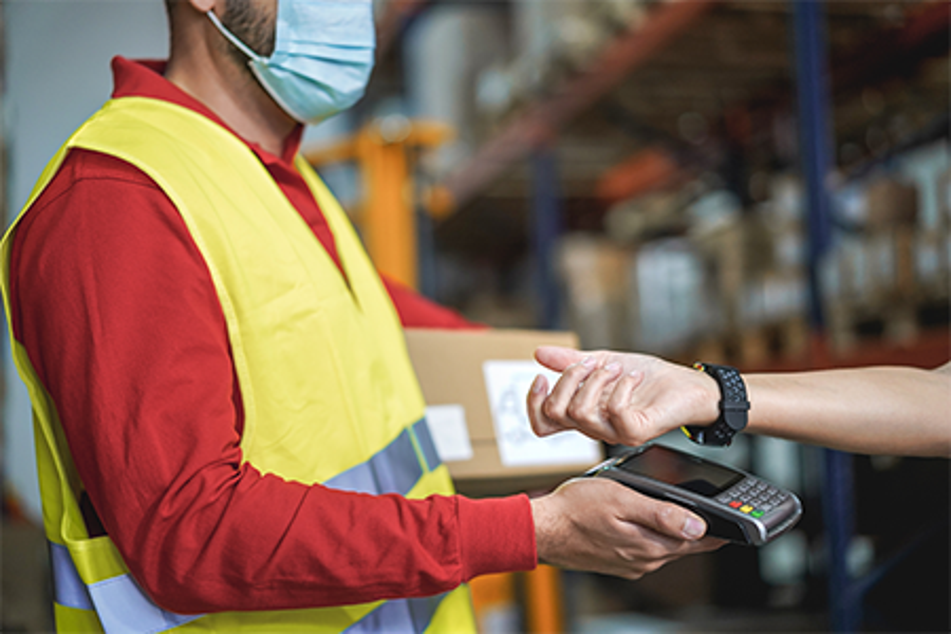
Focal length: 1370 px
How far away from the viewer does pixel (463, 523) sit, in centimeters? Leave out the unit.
108.5
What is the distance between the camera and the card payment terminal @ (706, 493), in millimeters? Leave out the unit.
1113
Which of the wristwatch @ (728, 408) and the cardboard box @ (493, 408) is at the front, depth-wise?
wristwatch
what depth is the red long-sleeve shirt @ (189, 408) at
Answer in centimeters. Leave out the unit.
106.0
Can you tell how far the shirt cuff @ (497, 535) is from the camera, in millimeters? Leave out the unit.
1090
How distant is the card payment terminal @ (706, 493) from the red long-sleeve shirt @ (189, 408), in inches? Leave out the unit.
16.5
